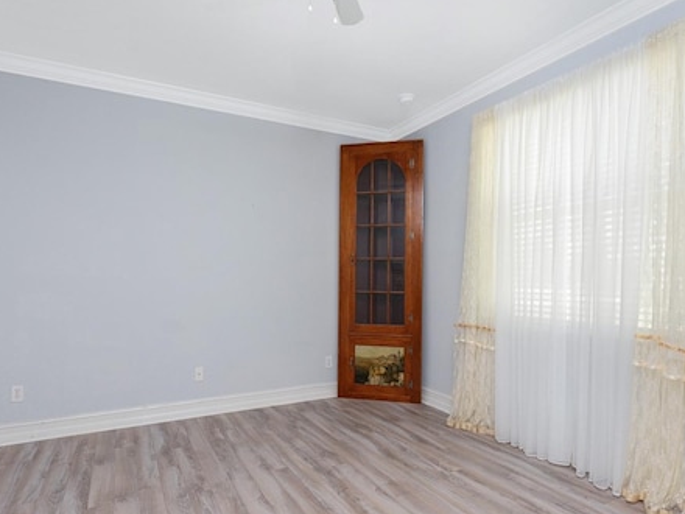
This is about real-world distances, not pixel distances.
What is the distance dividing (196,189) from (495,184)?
2413 millimetres

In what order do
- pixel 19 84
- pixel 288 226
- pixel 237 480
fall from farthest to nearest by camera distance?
pixel 288 226, pixel 19 84, pixel 237 480

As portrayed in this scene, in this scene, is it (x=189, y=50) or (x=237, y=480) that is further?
(x=189, y=50)

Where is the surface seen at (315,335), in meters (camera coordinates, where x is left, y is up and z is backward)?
(0.29, -0.78, -4.11)

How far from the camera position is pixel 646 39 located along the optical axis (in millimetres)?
2576

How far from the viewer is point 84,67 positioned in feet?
9.78

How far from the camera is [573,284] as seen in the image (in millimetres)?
2842

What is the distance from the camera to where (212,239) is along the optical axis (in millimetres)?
3583

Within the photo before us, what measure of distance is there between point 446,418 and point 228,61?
3.34m

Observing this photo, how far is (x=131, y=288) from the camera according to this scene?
318cm

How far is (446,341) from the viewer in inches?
153

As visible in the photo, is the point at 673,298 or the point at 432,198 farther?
the point at 432,198

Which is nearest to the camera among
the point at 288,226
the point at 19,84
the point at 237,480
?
the point at 237,480

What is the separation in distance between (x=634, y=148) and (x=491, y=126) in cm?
107

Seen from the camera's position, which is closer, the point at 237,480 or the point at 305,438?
the point at 237,480

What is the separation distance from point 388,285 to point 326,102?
1825 mm

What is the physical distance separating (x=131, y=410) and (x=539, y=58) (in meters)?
3.97

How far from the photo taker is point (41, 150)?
287 centimetres

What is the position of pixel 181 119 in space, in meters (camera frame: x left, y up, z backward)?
(1.39, 1.17, -3.47)

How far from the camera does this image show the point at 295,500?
86.6 inches

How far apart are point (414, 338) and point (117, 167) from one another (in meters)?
3.03

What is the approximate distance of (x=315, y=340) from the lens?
13.5ft

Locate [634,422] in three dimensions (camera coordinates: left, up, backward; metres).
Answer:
(-1.55, -0.91, -2.47)
